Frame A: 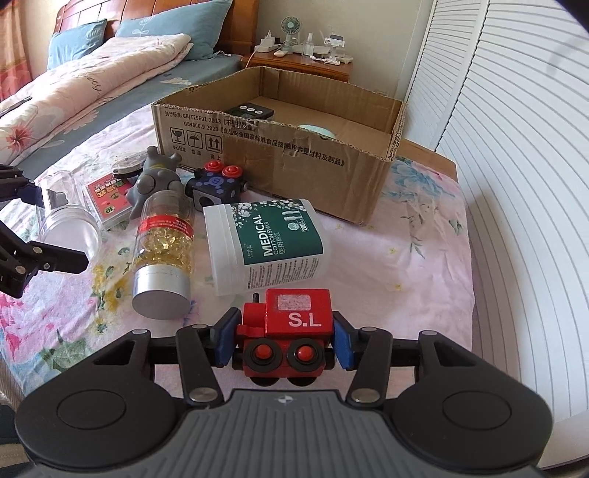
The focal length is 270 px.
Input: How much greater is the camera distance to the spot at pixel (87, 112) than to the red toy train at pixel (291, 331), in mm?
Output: approximately 482 mm
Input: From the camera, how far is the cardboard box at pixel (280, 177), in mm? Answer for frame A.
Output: approximately 248 mm
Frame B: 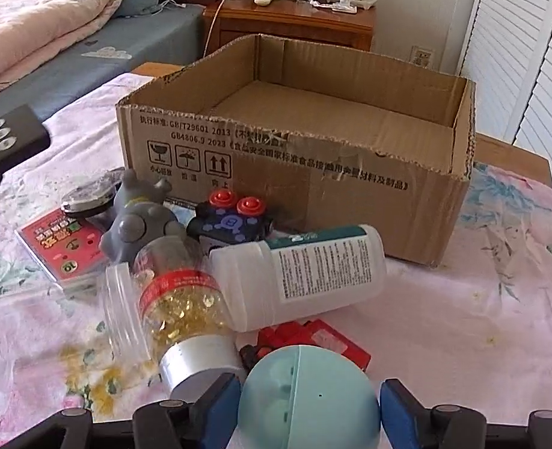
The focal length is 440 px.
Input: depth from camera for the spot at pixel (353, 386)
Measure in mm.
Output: approximately 121 mm
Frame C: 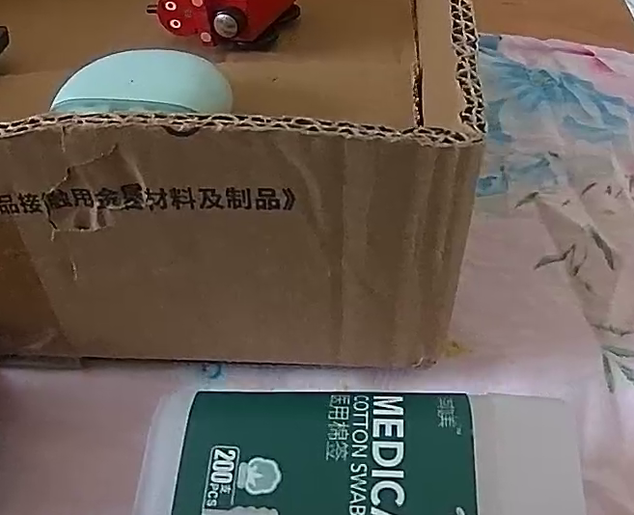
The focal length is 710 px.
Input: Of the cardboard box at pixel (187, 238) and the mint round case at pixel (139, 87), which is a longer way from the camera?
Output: the mint round case
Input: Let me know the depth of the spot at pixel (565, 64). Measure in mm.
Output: approximately 303 mm
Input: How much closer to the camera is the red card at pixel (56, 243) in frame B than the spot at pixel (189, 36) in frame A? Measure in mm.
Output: 585 mm
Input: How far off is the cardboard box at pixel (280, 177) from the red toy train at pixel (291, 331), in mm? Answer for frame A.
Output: approximately 171 mm
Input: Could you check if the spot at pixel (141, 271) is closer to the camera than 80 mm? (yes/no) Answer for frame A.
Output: no
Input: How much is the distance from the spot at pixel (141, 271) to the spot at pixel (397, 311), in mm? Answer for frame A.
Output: approximately 185 mm
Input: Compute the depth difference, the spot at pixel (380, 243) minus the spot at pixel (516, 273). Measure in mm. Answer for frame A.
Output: approximately -46 mm
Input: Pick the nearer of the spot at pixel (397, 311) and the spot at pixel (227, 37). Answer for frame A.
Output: the spot at pixel (397, 311)
